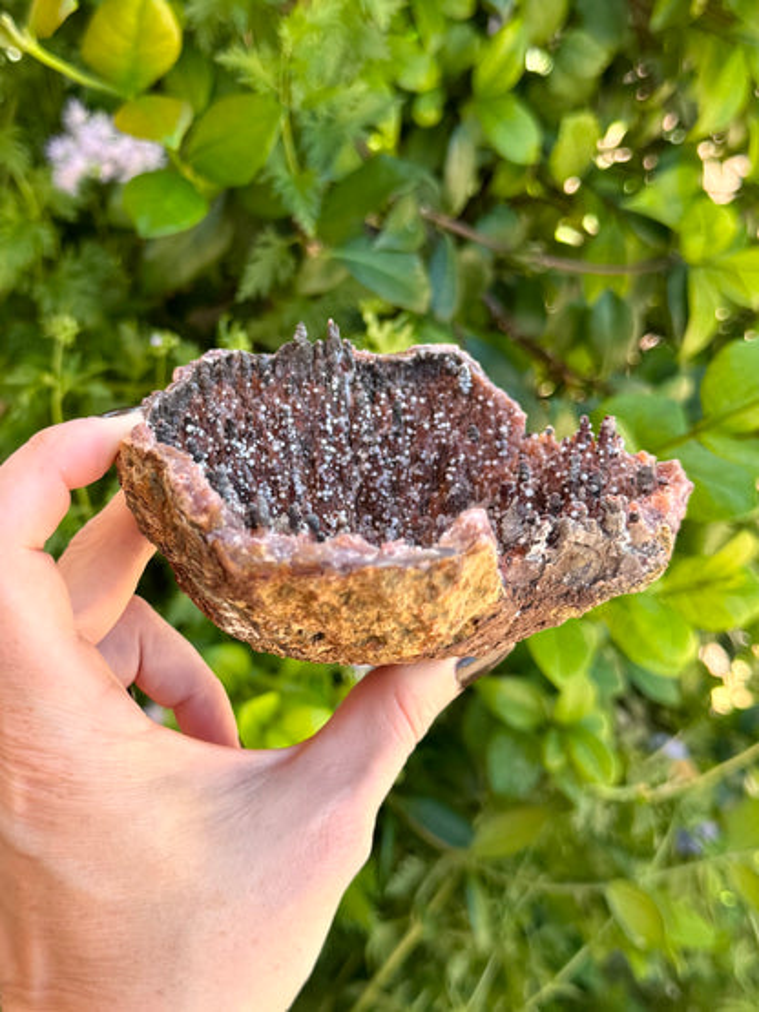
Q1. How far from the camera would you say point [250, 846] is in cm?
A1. I'd say 41.7 cm.

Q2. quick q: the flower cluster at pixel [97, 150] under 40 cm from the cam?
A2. Nope

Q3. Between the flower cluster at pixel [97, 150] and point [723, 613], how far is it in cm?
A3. They're about 29.8 cm apart.

